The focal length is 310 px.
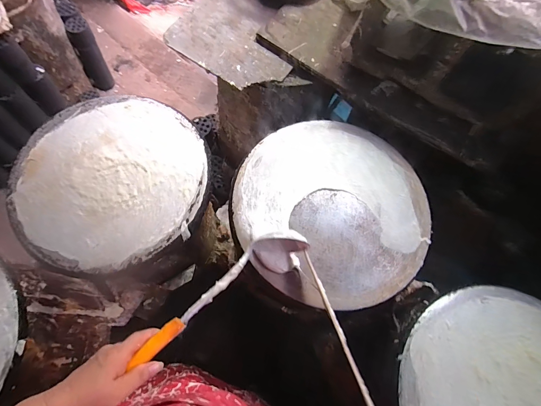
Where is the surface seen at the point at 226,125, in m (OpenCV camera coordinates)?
(-0.157, -0.268, 1.081)

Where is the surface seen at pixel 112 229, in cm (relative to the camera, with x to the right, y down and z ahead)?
(-29.0, 4.8, 55.0)

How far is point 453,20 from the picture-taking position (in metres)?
0.537

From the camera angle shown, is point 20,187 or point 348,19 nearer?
point 20,187

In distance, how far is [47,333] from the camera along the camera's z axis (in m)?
0.581

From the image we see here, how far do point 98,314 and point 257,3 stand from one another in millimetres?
928

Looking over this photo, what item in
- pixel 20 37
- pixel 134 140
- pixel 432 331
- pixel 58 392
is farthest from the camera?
pixel 20 37

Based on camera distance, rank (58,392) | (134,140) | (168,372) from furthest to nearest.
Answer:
(168,372) → (134,140) → (58,392)

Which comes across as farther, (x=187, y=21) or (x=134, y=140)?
(x=187, y=21)

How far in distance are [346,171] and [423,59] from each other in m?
0.290

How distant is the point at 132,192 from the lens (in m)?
0.572

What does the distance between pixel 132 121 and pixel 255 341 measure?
1.087 meters

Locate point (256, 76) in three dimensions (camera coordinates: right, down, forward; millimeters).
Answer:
(-36, -292, 728)

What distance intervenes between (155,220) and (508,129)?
752mm

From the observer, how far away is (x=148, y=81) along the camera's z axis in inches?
73.29

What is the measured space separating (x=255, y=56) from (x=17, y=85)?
3.794ft

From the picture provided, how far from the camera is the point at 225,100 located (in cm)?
92.6

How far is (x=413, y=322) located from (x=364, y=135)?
381 millimetres

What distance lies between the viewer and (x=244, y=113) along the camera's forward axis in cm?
87.0

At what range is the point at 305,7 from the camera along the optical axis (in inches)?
32.20

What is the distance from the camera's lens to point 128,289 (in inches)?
33.82

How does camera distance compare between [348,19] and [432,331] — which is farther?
[348,19]

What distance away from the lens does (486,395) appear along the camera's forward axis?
19.71 inches
